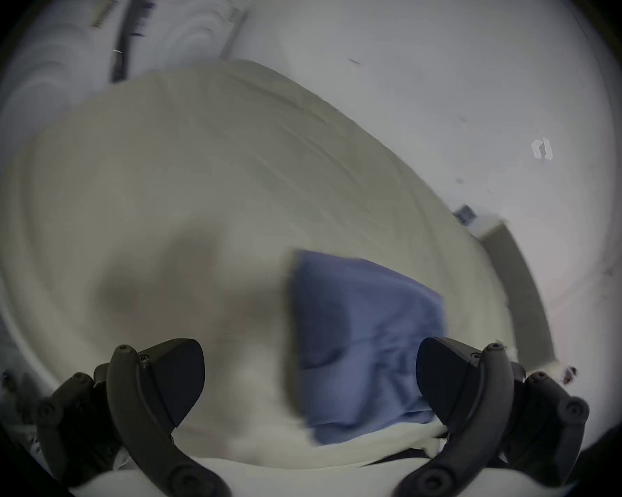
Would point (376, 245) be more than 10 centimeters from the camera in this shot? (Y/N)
Y
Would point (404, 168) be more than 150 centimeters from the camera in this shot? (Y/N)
N
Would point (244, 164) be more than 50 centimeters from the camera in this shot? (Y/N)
N
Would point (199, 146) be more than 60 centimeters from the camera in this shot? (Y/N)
N
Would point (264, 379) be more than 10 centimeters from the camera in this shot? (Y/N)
Y
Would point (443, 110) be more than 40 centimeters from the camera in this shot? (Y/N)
Y
